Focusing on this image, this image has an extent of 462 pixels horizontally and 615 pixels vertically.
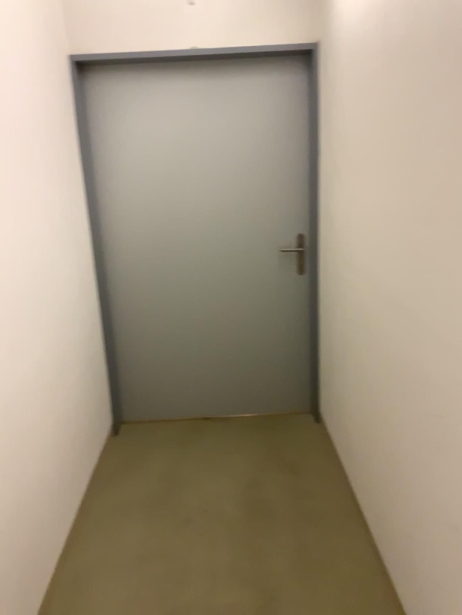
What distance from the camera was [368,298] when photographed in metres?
1.91

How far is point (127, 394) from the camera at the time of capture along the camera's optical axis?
3062mm

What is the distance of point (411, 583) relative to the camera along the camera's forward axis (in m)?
1.60

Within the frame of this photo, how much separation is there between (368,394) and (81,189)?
172cm

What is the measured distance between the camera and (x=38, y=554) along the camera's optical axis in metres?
1.78

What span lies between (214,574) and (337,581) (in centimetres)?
45

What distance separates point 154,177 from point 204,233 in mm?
397

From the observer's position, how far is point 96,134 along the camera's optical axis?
2688mm

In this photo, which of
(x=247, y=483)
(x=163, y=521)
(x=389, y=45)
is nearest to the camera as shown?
(x=389, y=45)

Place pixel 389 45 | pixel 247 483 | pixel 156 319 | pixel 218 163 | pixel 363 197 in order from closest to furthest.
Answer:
pixel 389 45 < pixel 363 197 < pixel 247 483 < pixel 218 163 < pixel 156 319

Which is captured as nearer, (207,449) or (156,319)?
(207,449)

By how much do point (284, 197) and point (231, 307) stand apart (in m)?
0.68

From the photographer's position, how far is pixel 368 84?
178cm

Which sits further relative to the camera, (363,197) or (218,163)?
(218,163)

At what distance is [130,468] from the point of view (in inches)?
103

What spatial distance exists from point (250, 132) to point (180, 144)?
1.22 feet

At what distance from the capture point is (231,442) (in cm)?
284

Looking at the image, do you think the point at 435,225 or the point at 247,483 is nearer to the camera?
the point at 435,225

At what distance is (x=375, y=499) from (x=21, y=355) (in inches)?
53.7

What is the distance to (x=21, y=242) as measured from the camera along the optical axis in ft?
5.73

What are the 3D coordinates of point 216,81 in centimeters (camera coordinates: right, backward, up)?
(-7, -263, 112)

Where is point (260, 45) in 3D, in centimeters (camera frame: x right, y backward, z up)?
(14, -248, 123)

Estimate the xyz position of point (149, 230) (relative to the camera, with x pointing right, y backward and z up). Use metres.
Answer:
(-0.44, -2.83, 0.38)
